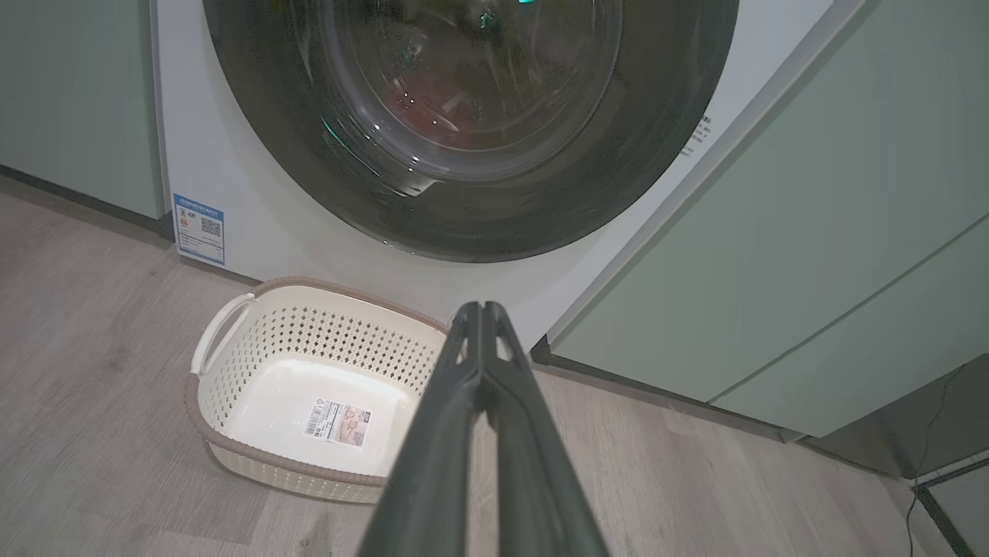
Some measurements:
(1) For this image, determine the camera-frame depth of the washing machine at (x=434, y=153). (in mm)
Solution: 475 millimeters
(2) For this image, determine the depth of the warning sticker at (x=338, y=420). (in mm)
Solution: 545 millimeters
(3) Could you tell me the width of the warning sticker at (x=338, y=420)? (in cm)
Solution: 5.3 centimeters
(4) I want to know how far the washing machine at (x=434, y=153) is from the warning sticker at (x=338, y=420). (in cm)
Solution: 39.8 centimeters
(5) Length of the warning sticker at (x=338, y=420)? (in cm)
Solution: 8.2 centimeters
